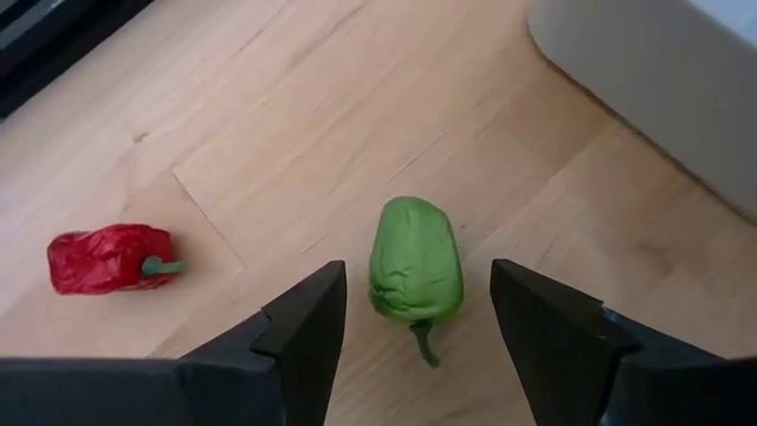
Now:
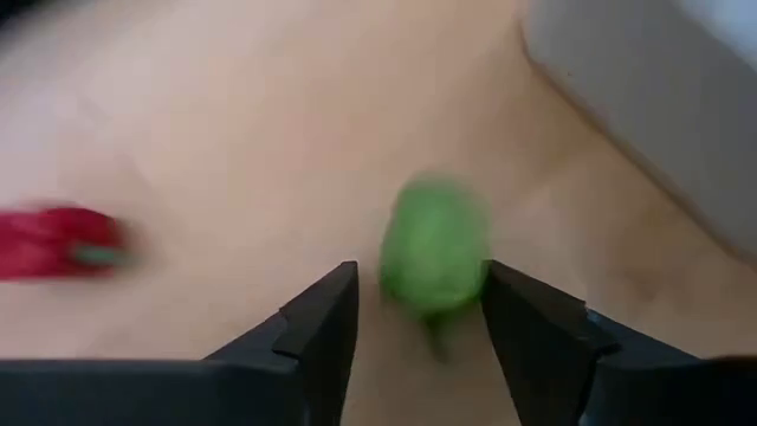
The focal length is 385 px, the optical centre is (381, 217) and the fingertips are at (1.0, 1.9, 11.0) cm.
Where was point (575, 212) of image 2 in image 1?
[590, 193]
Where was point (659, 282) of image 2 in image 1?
[678, 253]
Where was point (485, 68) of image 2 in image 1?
[497, 66]
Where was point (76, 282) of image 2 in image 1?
[145, 290]
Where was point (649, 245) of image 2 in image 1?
[665, 218]
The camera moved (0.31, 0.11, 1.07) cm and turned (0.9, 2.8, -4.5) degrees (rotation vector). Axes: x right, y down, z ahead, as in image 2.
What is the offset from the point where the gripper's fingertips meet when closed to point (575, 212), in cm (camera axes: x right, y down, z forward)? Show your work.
Same point in image 1: (590, 193)
Lens distortion: small
Without the rotation = (590, 193) rotated by (-0.9, -2.8, 4.5) degrees = (567, 215)
Parallax in x = 567 − 575 = -8 px, too small to triangulate
Estimated depth ≈ 11.7 cm
Right of the camera = (x − centre x) × depth / focal length = (575 − 381) × 11.7 / 385 = 5.9 cm
Down from the camera = (y − centre y) × depth / focal length = (212 − 217) × 11.7 / 385 = -0.2 cm
Offset = (right, down, depth) − fingertips = (5.9, -0.2, 11.7) − (1.0, 1.9, 11.0) = (4.9, -2.1, 0.7) cm
Would closing now pinch that exact spot? maybe
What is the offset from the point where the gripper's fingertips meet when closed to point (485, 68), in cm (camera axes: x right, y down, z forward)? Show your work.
Same point in image 1: (497, 66)
Lens distortion: small, but the point shifts too little to triangulate reliably
Estimated depth ≈ 12.8 cm
Right of the camera = (x − centre x) × depth / focal length = (485 − 381) × 12.8 / 385 = 3.5 cm
Down from the camera = (y − centre y) × depth / focal length = (68 − 217) × 12.8 / 385 = -5.0 cm
Offset = (right, down, depth) − fingertips = (3.5, -5.0, 12.8) − (1.0, 1.9, 11.0) = (2.5, -6.9, 1.8) cm
Would closing now pinch that exact spot? no
